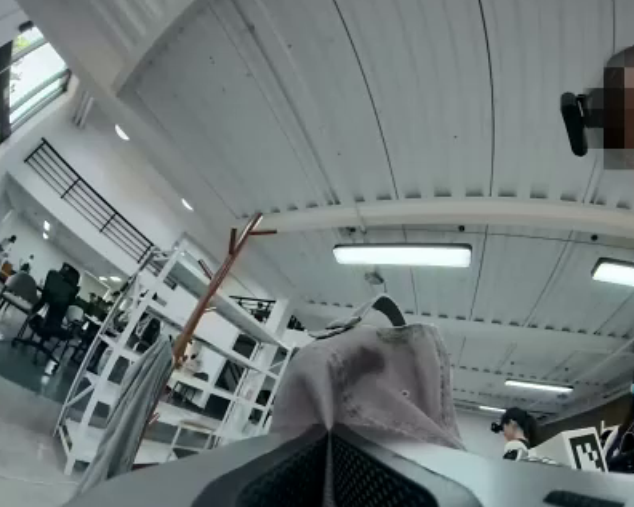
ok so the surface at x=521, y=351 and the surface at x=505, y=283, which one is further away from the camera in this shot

the surface at x=521, y=351

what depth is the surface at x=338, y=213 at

about 7.3 ft

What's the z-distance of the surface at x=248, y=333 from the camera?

about 10.8 ft

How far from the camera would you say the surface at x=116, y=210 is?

about 19.0 ft

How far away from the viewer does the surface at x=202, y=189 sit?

about 8.8 ft

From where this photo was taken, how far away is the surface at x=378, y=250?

about 6.7 ft

